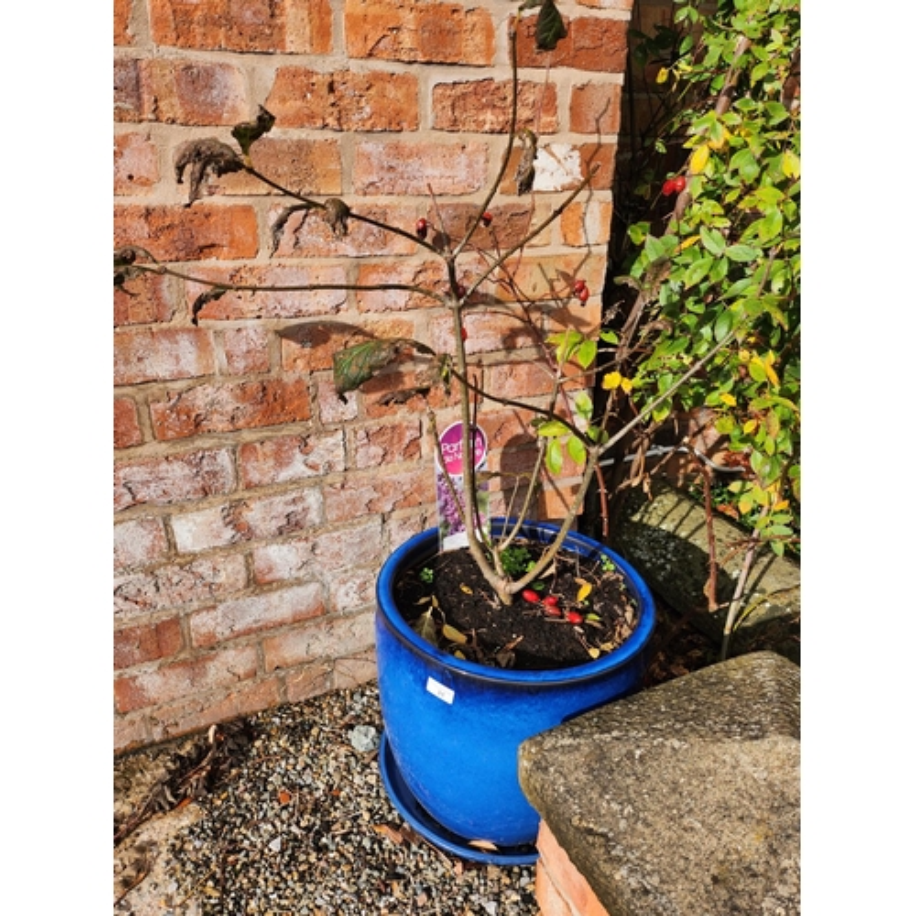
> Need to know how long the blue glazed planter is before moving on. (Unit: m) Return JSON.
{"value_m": 0.42}
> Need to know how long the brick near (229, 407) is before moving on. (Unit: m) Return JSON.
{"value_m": 0.21}
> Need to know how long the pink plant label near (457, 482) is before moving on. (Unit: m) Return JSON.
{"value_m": 0.18}
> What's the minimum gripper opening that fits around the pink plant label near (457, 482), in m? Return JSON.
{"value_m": 0.07}
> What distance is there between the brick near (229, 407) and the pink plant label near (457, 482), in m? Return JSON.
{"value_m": 0.34}
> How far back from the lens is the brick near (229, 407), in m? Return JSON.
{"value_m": 1.44}
